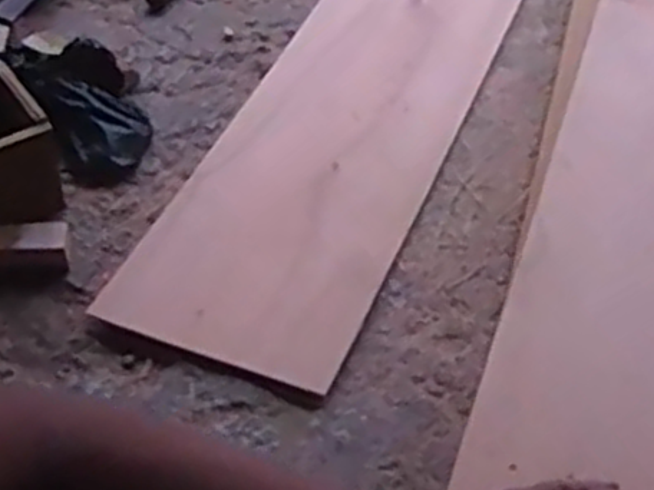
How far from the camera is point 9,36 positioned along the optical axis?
3.617 ft

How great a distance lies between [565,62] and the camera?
102.7 cm

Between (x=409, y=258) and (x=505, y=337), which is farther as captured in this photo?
(x=409, y=258)

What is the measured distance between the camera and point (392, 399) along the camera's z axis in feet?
2.700

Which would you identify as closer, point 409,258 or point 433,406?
point 433,406

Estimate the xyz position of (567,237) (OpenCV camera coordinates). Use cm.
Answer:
(18.6, -0.7, 79.8)

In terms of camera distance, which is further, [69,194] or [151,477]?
[69,194]

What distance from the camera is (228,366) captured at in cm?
83.1

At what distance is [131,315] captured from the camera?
87.3 centimetres

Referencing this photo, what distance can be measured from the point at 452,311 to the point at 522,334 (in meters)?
0.159

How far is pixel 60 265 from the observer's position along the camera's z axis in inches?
35.58

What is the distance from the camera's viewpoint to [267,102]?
1.074 m

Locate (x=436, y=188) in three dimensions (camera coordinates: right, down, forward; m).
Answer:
(0.106, -0.056, 0.991)

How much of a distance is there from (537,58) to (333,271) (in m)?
0.393

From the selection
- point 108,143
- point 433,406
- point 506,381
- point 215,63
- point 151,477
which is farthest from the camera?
point 215,63

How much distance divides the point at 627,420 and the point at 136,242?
18.41 inches

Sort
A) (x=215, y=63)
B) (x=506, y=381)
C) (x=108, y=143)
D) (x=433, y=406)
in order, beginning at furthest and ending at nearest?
(x=215, y=63)
(x=108, y=143)
(x=433, y=406)
(x=506, y=381)

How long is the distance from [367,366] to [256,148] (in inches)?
11.40

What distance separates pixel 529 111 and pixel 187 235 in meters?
0.383

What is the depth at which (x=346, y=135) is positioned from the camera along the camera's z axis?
1047 mm

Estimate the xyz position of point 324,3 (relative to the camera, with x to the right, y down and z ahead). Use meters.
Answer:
(-0.003, -0.290, 1.205)

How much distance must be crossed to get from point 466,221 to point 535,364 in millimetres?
266

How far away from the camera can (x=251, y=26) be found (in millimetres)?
1189
